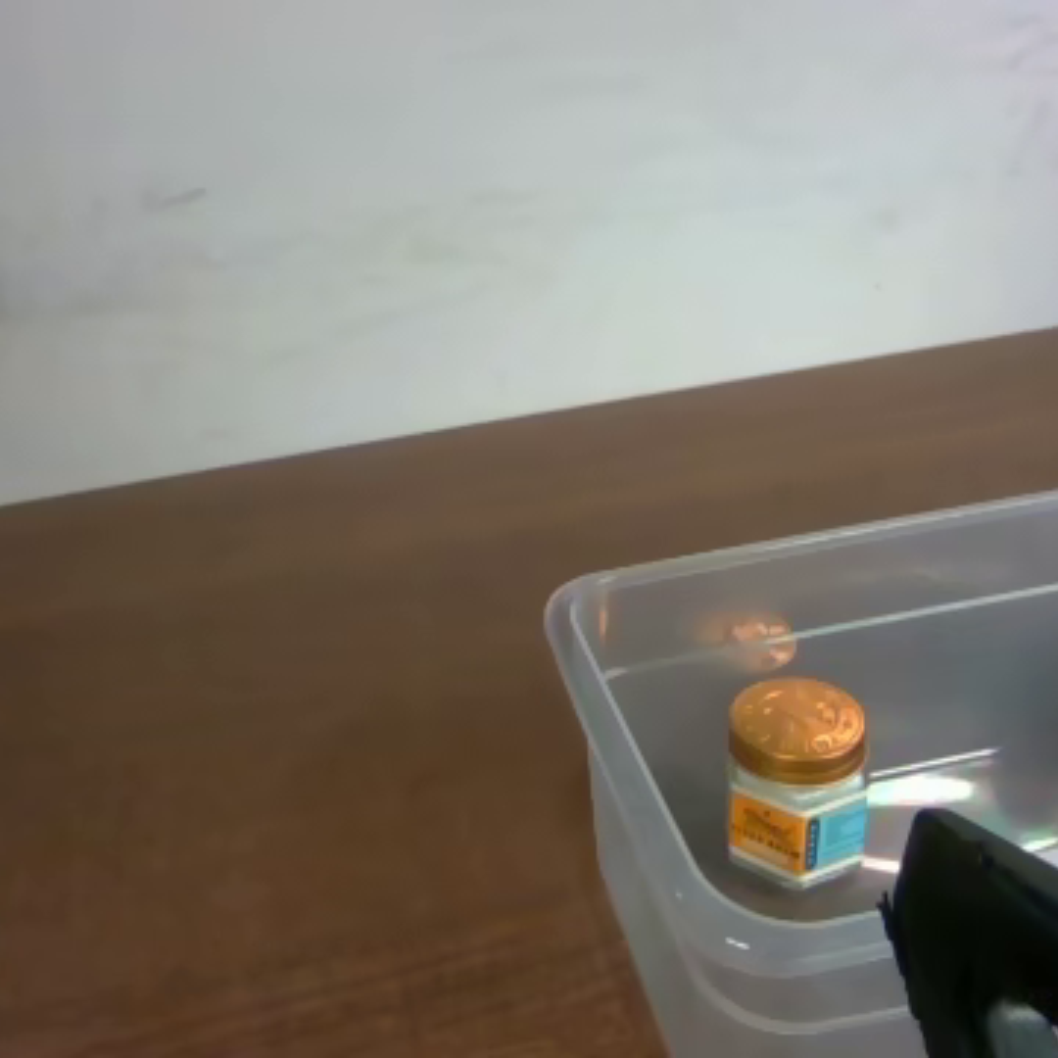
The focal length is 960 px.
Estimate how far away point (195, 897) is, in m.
0.320
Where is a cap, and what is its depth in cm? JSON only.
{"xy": [797, 718], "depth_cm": 28.2}
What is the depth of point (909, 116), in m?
0.599
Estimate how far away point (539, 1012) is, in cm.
27.1
